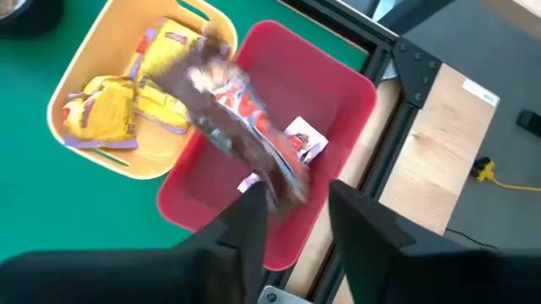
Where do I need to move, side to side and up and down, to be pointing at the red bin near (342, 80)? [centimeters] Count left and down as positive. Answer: [-5.9, -2.7]
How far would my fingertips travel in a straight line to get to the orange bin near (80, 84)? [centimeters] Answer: 21.4
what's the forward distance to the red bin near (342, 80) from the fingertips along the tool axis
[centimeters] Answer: 17.3
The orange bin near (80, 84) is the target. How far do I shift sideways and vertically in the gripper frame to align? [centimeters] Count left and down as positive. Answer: [16.5, -2.9]
